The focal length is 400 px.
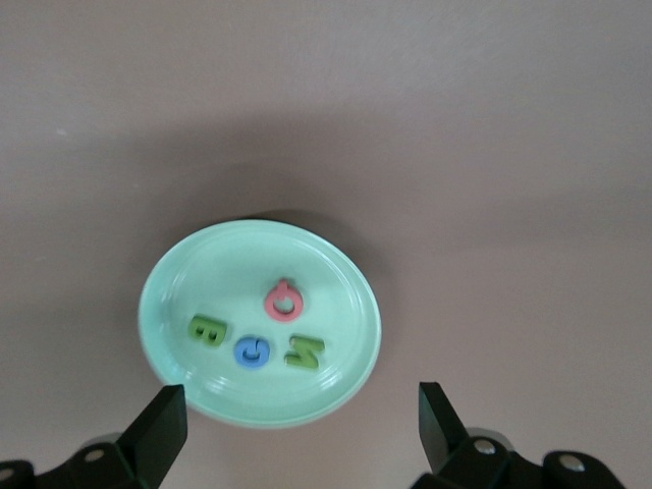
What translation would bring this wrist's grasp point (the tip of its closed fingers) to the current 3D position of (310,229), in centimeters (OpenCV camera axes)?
(-0.4, -7.3, 15.5)

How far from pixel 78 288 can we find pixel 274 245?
177 millimetres

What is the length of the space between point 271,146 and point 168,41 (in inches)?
3.86

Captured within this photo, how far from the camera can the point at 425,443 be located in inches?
5.49

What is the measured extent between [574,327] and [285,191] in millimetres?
284

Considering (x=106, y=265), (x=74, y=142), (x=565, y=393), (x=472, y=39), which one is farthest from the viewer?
(x=565, y=393)

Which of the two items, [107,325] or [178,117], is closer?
[178,117]

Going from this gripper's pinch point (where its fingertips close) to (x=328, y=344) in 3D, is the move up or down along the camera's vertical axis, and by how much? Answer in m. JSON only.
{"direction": "down", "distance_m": 0.029}

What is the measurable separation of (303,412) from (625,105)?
35.8cm

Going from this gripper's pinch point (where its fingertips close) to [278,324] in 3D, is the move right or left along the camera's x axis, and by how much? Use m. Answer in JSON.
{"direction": "left", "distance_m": 0.033}

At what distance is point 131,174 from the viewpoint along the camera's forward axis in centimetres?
30.2

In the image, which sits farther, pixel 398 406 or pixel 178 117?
pixel 398 406

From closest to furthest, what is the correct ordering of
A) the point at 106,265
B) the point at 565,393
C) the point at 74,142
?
the point at 74,142
the point at 106,265
the point at 565,393

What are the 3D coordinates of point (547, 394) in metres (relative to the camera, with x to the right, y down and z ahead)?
(0.214, 0.145, 0.381)

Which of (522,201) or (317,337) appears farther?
(317,337)

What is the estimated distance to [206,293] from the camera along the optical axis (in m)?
0.335

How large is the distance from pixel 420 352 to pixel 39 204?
0.344 metres

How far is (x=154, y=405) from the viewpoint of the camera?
5.12 inches

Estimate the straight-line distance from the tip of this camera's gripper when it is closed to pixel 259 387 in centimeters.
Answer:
22.2

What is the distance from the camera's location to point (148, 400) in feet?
1.249

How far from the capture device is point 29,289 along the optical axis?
337 mm

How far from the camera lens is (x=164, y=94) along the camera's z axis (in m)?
0.281

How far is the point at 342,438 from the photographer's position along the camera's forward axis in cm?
40.0

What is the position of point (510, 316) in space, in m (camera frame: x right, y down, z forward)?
(0.162, 0.062, 0.349)

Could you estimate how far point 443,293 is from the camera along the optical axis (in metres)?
0.340

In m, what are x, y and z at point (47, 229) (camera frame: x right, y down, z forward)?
(-0.228, -0.013, 0.317)

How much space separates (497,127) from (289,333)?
23.7 centimetres
